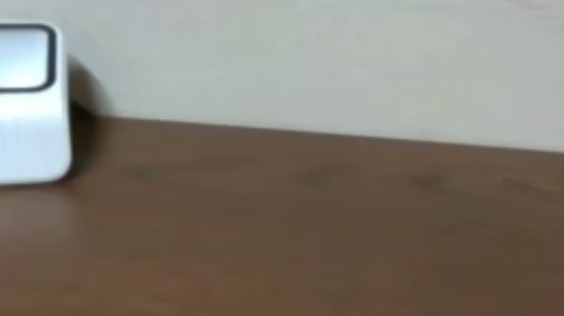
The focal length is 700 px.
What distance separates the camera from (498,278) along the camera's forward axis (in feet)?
1.399

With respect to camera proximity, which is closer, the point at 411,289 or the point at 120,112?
the point at 411,289

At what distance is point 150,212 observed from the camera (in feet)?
1.560

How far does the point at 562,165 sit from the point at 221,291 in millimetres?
337

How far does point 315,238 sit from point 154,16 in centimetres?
24.1

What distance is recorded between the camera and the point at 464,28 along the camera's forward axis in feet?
1.848

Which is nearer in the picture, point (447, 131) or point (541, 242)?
point (541, 242)

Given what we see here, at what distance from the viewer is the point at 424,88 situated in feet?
1.923

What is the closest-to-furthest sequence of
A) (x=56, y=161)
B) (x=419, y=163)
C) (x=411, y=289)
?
(x=411, y=289) < (x=56, y=161) < (x=419, y=163)

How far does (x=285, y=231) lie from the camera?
1.516 ft

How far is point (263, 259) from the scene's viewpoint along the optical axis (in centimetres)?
43.1

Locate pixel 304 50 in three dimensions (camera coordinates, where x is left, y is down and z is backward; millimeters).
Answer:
(-19, -87, -580)

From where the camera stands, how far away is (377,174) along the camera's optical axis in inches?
21.51

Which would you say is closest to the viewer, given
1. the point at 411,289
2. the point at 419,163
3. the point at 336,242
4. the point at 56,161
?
the point at 411,289

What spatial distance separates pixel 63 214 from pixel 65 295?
3.62 inches

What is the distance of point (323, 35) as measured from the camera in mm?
574

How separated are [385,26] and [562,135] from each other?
182mm

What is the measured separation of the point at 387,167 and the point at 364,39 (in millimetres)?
106

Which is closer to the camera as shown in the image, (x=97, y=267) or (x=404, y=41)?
(x=97, y=267)

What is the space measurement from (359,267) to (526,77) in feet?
0.827

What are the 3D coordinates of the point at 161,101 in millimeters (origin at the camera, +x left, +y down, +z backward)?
(104, -48, -608)

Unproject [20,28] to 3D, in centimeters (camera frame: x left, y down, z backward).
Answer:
(19.7, -9.6, -53.5)

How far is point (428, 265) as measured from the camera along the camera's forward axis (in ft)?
1.425
